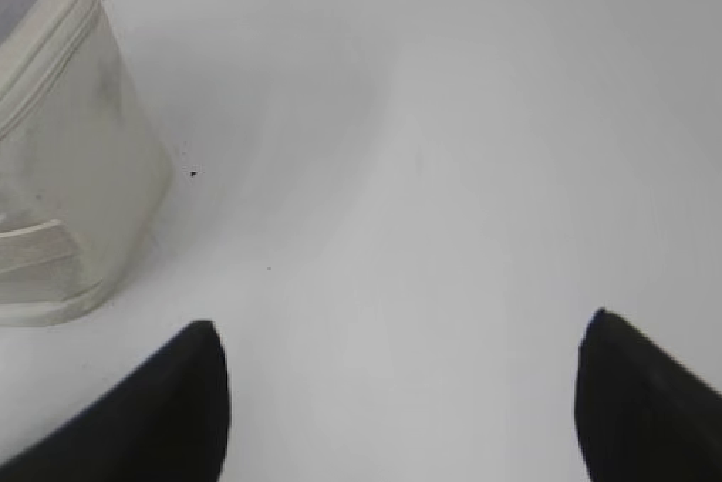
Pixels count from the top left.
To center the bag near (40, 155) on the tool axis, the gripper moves 0.15 meters to the left and 0.02 meters down.
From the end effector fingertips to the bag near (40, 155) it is 0.24 meters.
